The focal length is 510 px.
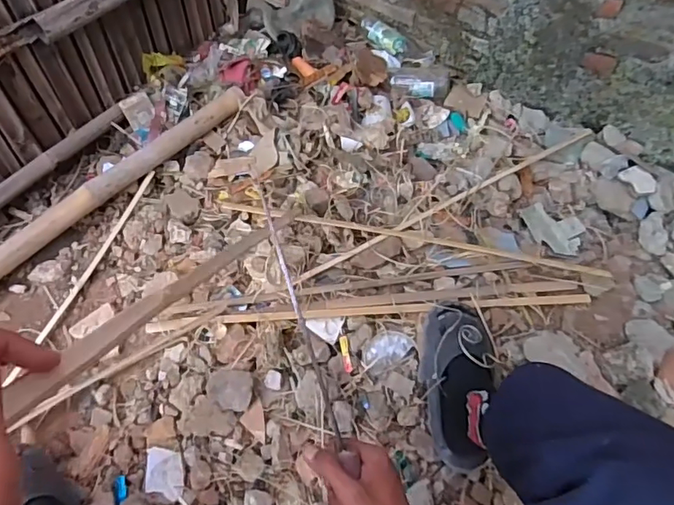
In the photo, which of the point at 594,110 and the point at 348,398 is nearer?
the point at 348,398

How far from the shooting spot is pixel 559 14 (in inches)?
46.28

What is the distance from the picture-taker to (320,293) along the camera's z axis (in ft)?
3.548

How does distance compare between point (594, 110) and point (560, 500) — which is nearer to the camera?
point (560, 500)

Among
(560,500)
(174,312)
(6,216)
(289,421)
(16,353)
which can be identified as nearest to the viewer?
(16,353)

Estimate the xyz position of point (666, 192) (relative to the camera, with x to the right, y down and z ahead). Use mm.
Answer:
(768, -151, 1290)

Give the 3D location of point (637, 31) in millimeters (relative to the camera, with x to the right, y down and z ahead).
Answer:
(652, -489, 1150)

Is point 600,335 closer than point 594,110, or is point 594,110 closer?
point 600,335

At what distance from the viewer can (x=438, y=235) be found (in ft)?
3.843

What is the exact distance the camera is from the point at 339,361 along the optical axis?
1.034 meters

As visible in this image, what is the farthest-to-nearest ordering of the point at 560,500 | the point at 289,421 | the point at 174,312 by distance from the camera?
the point at 174,312, the point at 289,421, the point at 560,500

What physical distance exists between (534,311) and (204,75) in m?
1.014

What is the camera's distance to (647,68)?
1.187 meters

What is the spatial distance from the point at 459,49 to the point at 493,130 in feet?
0.849

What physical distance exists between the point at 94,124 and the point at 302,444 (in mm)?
943

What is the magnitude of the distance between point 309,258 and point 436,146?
0.462 m

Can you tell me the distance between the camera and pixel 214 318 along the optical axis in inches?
40.75

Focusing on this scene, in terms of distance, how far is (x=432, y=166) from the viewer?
4.218 ft

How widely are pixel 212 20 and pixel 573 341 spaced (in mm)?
1277

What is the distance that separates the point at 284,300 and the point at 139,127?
0.630 meters

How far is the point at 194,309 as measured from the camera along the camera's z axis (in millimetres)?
1073

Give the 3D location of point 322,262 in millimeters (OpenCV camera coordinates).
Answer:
(-37, 18, 1139)

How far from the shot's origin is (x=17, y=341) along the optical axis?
271mm
